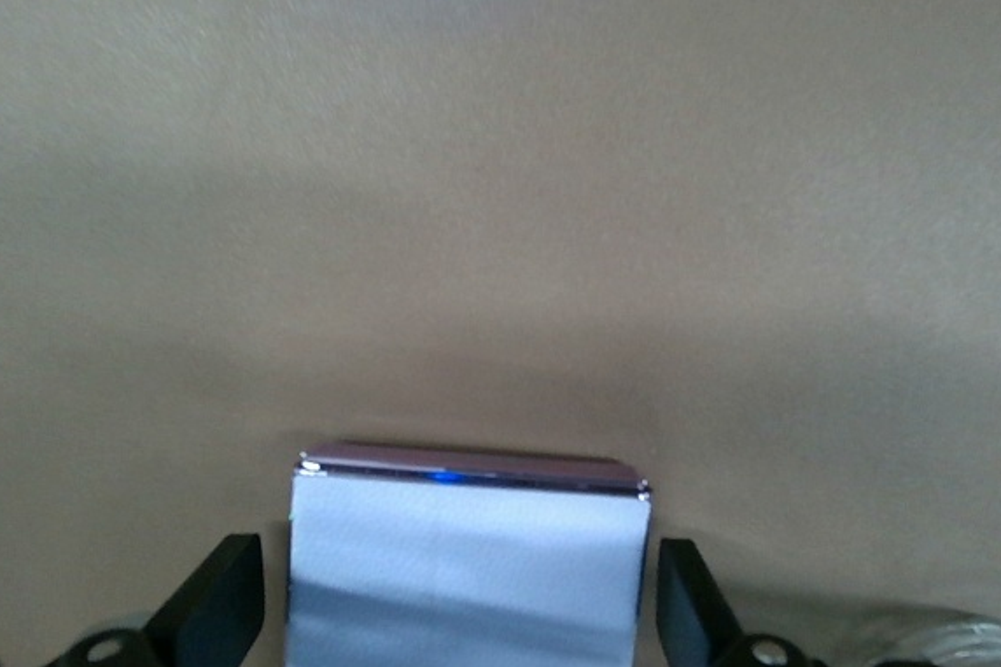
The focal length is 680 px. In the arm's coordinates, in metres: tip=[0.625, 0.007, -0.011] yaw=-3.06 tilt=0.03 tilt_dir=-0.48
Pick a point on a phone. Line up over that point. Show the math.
Phone: pixel (462, 587)
Going straight down, the gripper lands at: (467, 555)
Gap right in the image ≈ 0.000 m
Gap up in the image ≈ 0.004 m
Image right, in the arm's axes = (cos(yaw), sin(yaw)) = (cos(-3.06), sin(-3.06)) = (-0.997, -0.082)
Image up, in the arm's axes = (-sin(yaw), cos(yaw)) = (0.082, -0.997)
Move = gap right × image right + gap up × image up = 0.000 × (-0.997, -0.082) + 0.004 × (0.082, -0.997) = (0.000, -0.004) m
Goal = tip + move = (0.625, 0.007) + (0.000, -0.004) = (0.625, 0.003) m
Distance to move = √(0.000² + (-0.004)²) = 0.004 m
Lined up before the move (within 0.02 m)? 0.004 < 0.02, so yes
